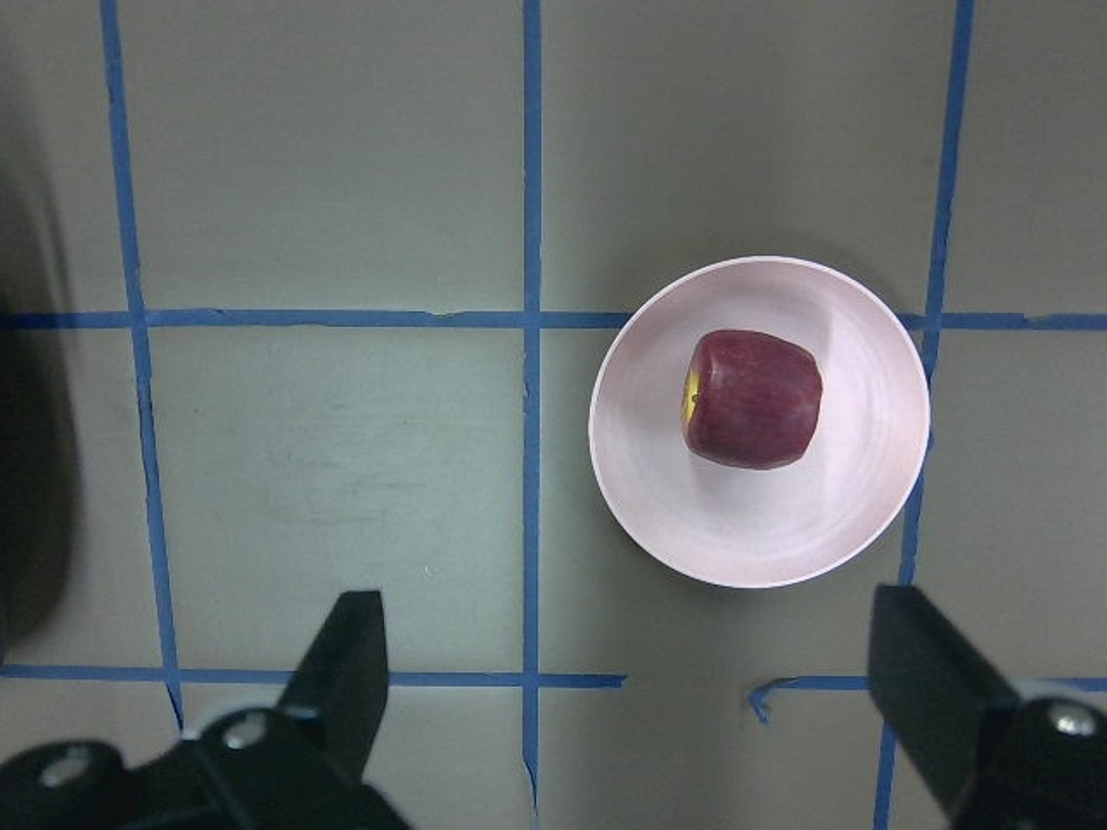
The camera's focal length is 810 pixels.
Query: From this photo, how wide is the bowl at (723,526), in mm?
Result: 197
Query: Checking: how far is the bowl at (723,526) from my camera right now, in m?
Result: 0.51
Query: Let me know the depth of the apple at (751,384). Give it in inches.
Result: 16
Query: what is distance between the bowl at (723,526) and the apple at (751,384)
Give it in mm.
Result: 124
